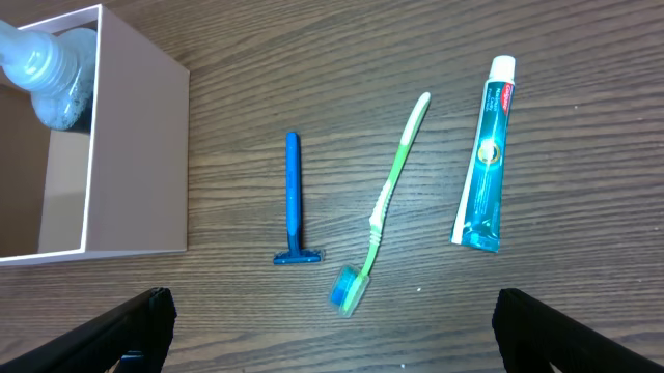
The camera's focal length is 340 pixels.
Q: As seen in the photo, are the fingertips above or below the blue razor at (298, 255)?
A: below
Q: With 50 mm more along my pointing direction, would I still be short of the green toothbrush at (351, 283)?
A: yes
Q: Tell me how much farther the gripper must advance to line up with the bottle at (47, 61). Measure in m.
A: around 0.165 m
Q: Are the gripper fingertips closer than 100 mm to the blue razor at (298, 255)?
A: no
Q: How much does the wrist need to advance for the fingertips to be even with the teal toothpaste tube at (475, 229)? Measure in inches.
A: around 5.4 in
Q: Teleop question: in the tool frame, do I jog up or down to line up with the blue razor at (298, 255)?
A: down
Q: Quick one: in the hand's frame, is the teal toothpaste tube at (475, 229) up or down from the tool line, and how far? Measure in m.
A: down: 0.059 m
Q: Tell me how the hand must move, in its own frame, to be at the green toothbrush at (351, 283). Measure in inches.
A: right: 0.6 in, down: 4.1 in, forward: 5.2 in
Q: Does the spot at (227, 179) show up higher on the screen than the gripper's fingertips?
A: yes
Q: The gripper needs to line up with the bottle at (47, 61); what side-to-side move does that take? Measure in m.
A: left: 0.190 m
